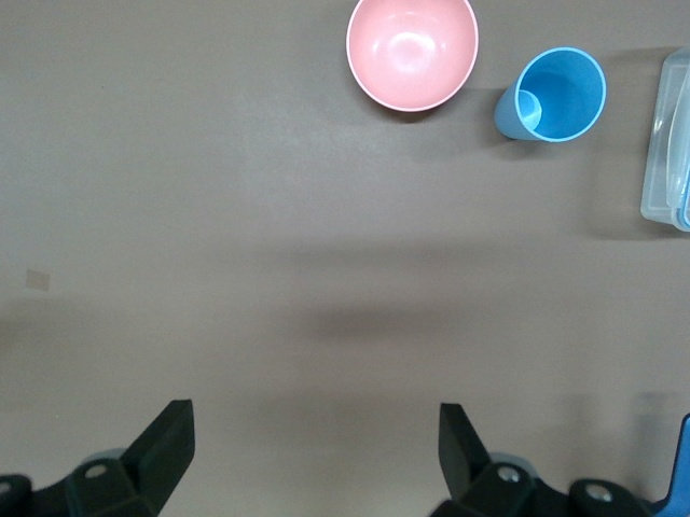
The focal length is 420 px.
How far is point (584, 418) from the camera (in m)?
0.55
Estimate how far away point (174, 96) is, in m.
0.49
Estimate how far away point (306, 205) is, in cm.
50.8
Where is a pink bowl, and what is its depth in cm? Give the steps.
Position in the image: (411, 47)
Endpoints: (348, 56), (475, 56)
Span in the image = 475 - 348 = 127 px
Physical span ~ 13.1 cm
Depth = focal length * physical span / span in the image = 420 * 13.1 / 127 = 43.3 cm
